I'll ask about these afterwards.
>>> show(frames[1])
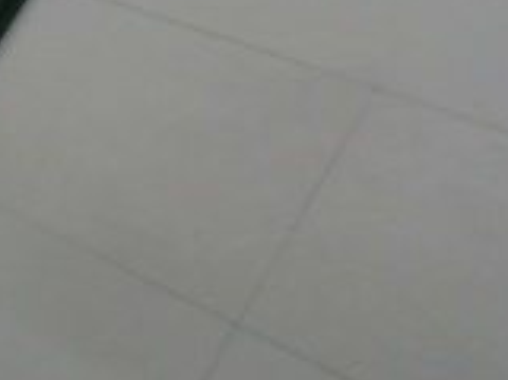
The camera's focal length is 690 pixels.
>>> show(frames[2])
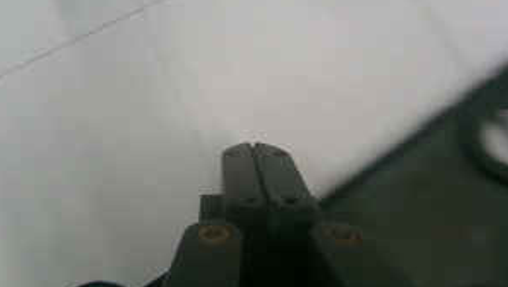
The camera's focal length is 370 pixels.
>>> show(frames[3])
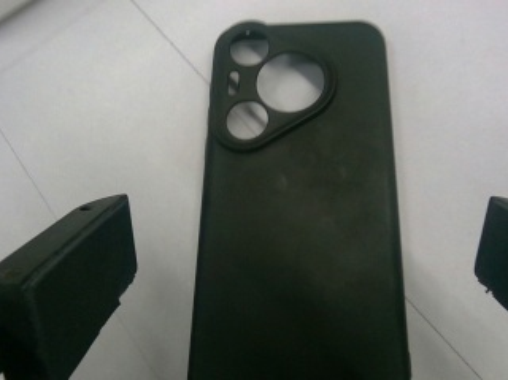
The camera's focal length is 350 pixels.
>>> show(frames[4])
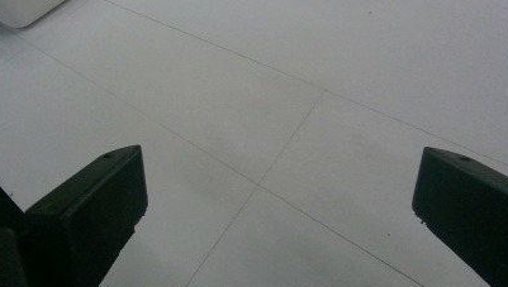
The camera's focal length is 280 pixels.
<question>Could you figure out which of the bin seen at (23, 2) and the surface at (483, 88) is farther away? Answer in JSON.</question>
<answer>{"estimate": "bin seen at (23, 2)"}</answer>
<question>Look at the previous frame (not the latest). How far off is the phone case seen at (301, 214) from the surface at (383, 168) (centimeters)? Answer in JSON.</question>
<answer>{"estimate_cm": 3.7}</answer>
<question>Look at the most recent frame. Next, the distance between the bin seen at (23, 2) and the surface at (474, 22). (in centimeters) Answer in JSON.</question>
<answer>{"estimate_cm": 44.0}</answer>
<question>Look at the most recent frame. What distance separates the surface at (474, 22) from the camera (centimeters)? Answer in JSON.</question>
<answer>{"estimate_cm": 22.8}</answer>
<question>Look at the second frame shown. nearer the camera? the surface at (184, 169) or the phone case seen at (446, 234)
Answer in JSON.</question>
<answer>{"estimate": "phone case seen at (446, 234)"}</answer>
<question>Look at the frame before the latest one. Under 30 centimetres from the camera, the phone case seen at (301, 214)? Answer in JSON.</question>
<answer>{"estimate": true}</answer>
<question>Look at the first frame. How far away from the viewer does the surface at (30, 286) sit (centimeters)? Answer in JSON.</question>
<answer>{"estimate_cm": 20.6}</answer>
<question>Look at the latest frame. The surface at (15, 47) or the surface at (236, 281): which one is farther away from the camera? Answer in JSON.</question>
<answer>{"estimate": "surface at (15, 47)"}</answer>
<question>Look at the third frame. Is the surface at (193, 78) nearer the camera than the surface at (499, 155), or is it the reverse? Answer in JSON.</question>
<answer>{"estimate": "surface at (499, 155)"}</answer>
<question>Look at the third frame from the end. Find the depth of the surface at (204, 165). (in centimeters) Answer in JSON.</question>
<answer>{"estimate_cm": 12.7}</answer>
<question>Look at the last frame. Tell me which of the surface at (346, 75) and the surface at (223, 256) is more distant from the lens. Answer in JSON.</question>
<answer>{"estimate": "surface at (346, 75)"}</answer>
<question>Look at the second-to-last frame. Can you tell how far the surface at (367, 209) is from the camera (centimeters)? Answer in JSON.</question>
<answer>{"estimate_cm": 13.1}</answer>
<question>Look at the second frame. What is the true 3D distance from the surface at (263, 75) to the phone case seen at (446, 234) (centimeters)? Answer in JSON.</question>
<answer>{"estimate_cm": 7.5}</answer>
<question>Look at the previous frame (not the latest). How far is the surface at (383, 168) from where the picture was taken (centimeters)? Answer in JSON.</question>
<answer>{"estimate_cm": 13.5}</answer>
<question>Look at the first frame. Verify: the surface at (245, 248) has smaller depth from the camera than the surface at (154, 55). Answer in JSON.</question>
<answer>{"estimate": true}</answer>
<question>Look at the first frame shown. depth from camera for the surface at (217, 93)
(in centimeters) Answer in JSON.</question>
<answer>{"estimate_cm": 23.7}</answer>
